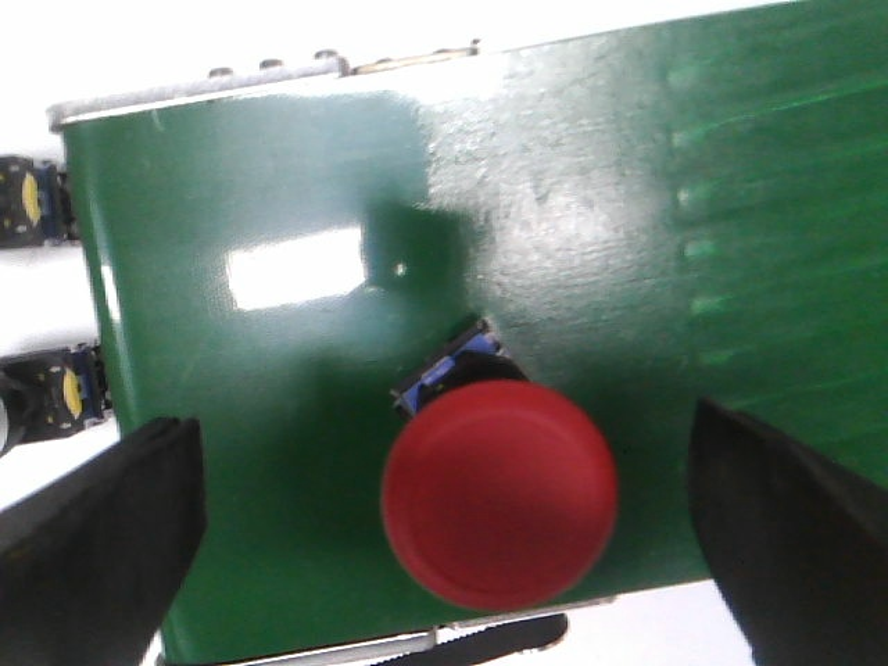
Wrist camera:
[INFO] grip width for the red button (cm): 3.9
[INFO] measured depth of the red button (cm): 11.2
